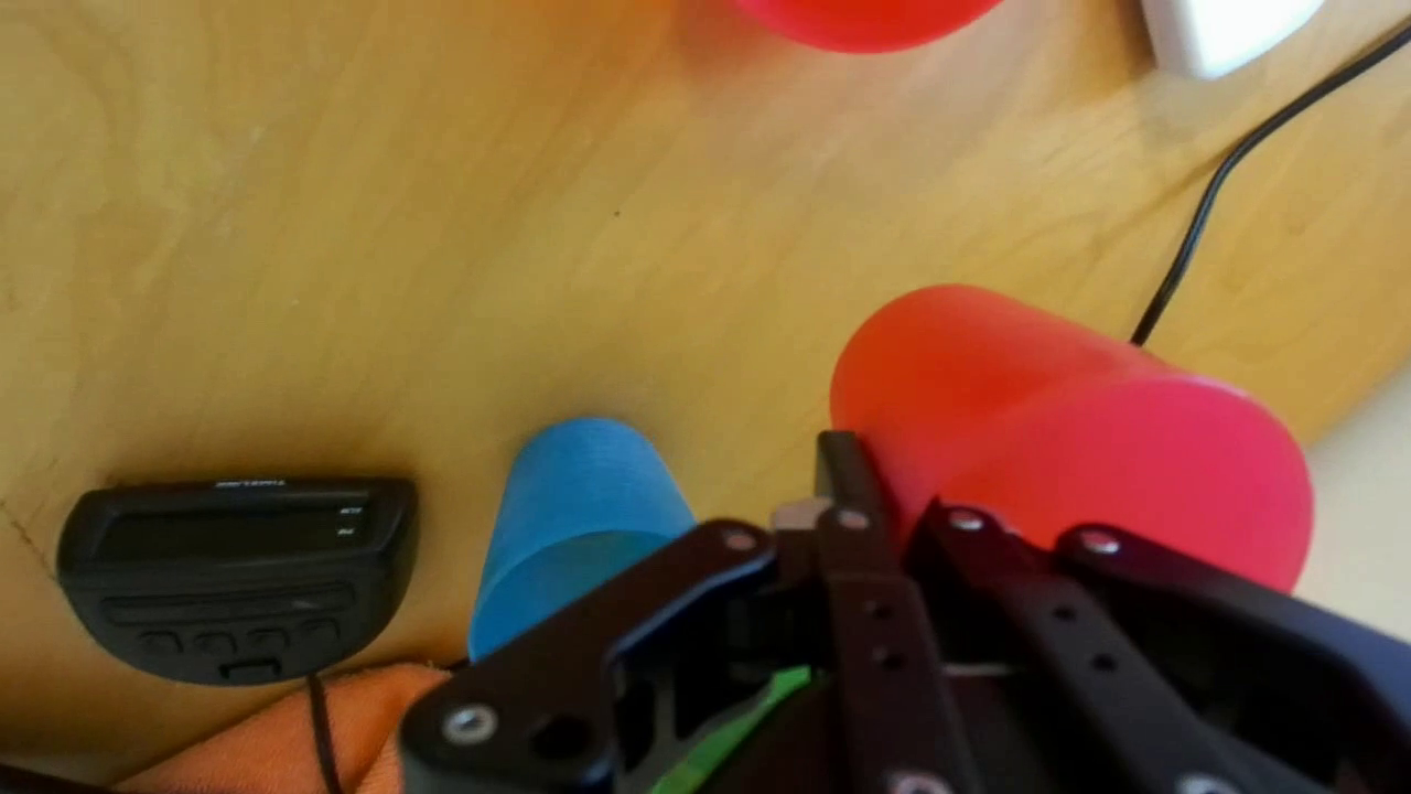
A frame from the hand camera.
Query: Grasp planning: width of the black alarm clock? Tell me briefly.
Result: About 6.8 centimeters, judging by the image.
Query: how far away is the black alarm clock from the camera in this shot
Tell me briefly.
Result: Estimated at 25.1 centimeters.
